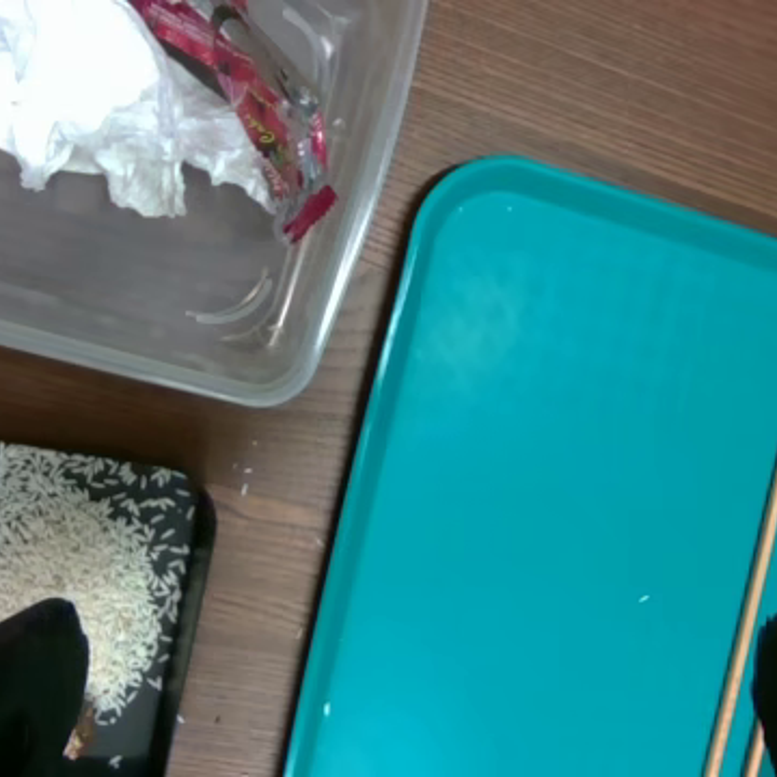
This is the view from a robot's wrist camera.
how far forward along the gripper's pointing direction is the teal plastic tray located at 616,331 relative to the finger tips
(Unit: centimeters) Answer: 28.1cm
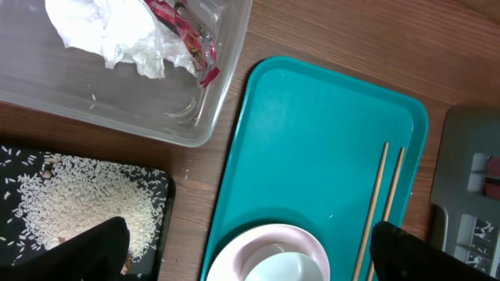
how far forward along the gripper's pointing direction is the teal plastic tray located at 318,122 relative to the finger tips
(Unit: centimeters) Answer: 27.9cm
